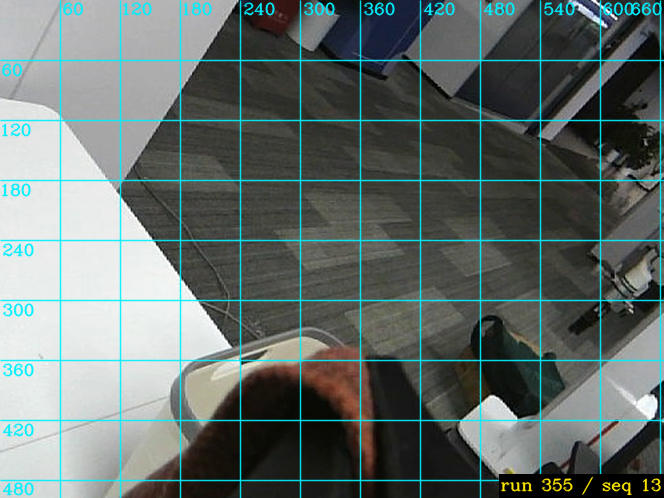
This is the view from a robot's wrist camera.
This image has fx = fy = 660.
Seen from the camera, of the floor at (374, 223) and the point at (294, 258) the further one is the floor at (374, 223).
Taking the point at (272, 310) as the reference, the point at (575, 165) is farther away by 5.15m.
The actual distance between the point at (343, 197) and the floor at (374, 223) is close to 0.23m.
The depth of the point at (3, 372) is 0.72m.
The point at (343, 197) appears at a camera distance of 3.71m.
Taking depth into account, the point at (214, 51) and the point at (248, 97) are 0.51m apart.
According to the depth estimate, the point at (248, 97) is 4.02m from the camera.
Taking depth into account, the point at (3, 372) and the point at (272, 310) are 1.75m apart.
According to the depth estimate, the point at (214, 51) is 4.27m from the camera.
